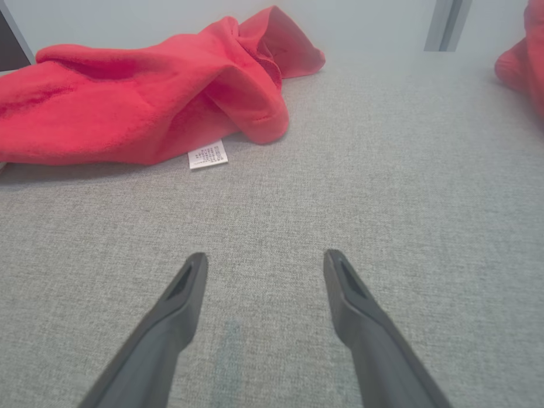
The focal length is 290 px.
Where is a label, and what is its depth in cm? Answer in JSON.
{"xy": [205, 157], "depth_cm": 19.9}
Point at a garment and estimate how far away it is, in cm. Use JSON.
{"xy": [119, 106], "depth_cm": 17.6}
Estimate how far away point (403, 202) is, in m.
0.17
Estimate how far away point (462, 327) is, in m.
0.12
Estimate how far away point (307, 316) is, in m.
0.13
